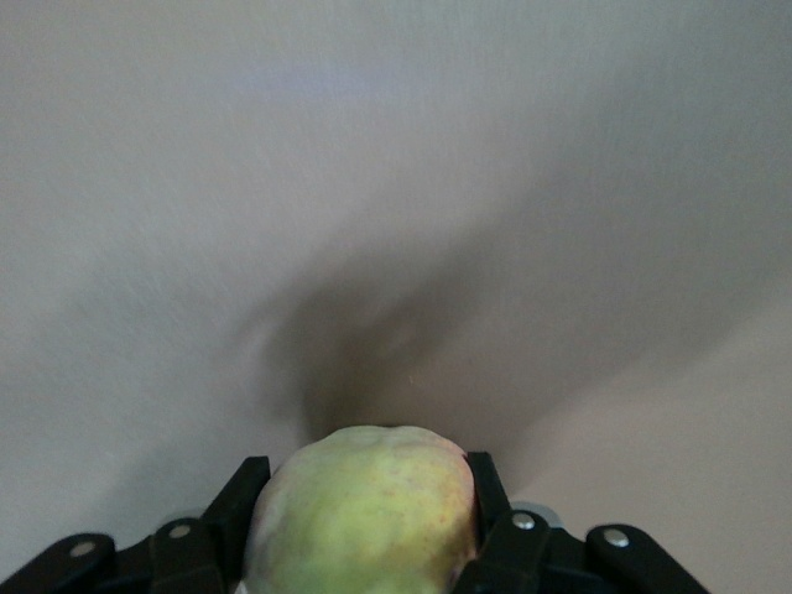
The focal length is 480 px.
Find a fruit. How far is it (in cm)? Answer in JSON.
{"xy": [366, 512], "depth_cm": 11.3}
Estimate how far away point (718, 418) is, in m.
0.184
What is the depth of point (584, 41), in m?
0.141
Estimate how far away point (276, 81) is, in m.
0.141
